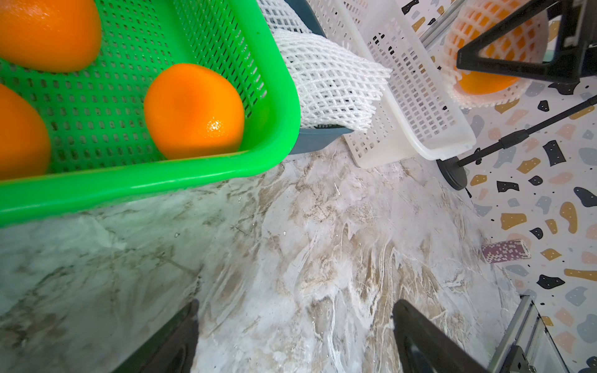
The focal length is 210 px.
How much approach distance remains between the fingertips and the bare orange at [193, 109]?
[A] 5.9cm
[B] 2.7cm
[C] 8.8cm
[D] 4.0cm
C

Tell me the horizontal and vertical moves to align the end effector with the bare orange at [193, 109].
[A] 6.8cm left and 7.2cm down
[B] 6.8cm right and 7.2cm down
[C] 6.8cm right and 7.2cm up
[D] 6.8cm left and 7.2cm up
D

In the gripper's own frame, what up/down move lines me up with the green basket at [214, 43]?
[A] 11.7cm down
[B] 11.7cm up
B

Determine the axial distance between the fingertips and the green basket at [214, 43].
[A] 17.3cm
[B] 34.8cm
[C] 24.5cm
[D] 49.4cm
A

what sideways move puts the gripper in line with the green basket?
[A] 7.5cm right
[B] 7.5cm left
B

